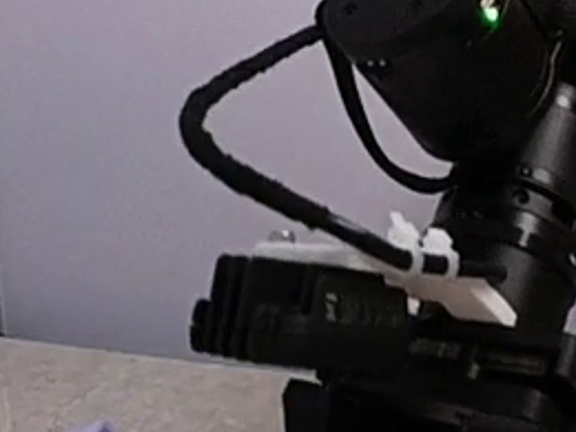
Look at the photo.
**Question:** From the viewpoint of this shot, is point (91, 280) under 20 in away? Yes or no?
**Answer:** no

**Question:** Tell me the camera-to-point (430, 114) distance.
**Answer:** 9.6 in

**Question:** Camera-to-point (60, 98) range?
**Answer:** 33.3 in

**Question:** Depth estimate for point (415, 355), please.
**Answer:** 9.2 in

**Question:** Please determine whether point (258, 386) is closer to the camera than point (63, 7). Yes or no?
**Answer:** yes

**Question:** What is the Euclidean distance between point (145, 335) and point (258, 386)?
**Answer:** 8.5 in

